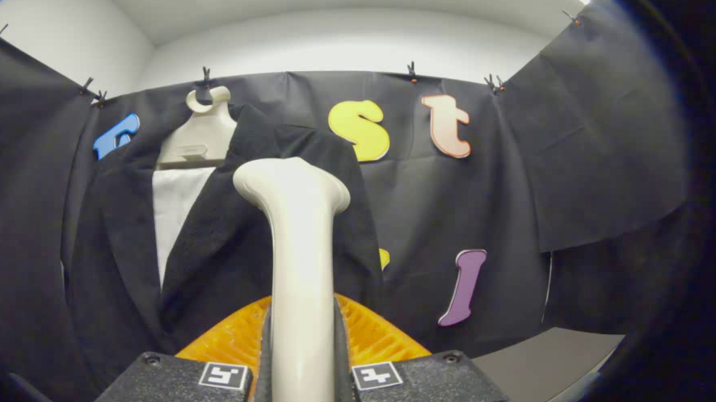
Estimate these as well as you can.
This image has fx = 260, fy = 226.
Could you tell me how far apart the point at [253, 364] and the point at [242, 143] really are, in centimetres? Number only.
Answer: 26.3
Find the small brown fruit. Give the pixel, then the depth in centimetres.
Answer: Not in this picture
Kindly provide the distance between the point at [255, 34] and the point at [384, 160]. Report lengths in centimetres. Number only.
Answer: 150.0
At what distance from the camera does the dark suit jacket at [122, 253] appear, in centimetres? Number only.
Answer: 17.9
